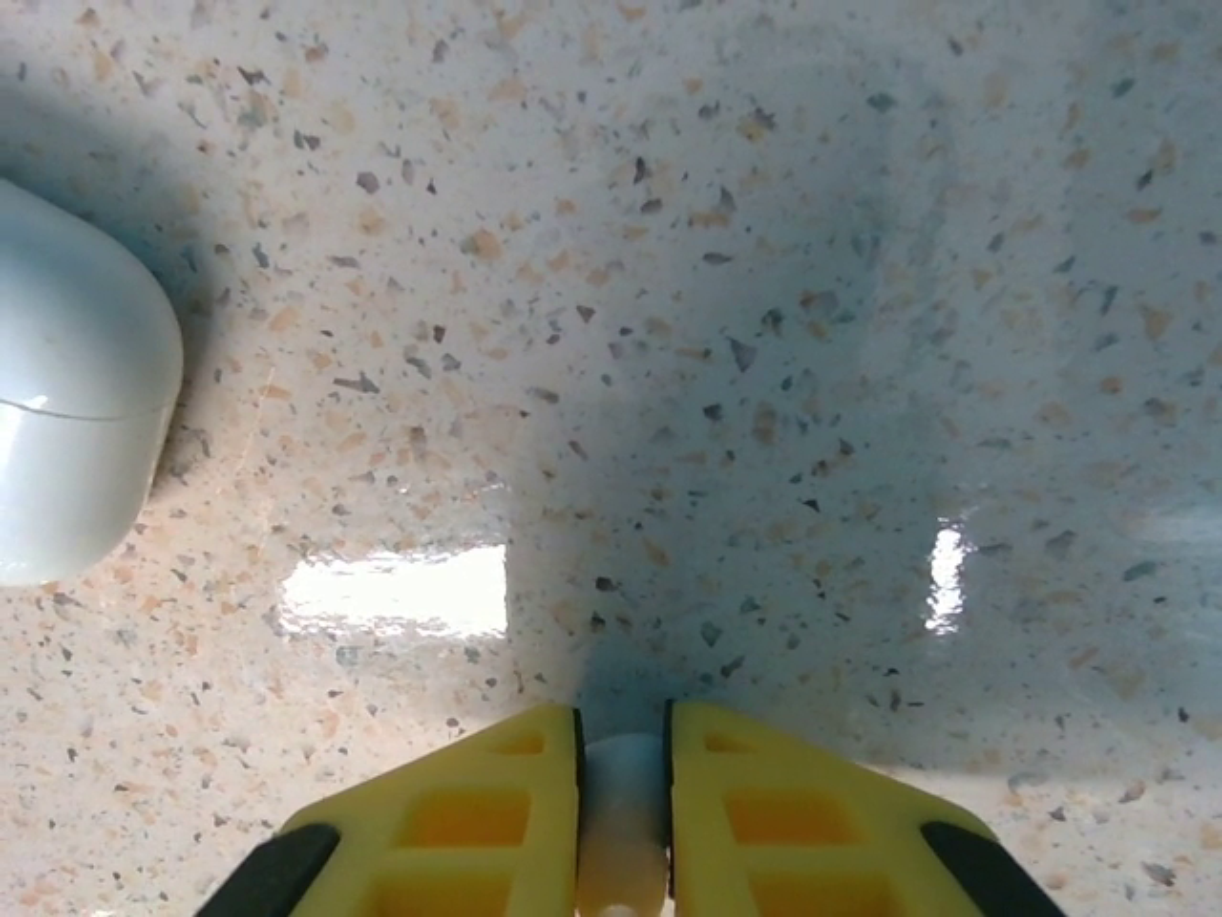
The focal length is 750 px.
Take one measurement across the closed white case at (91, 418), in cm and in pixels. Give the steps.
Physical size ≈ 3.8 cm
Opposite edges: (91, 226), (91, 564)
Apparent size = 564 − 226 = 338 px
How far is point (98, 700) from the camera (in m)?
0.11
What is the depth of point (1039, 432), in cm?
7.8
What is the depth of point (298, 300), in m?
0.09
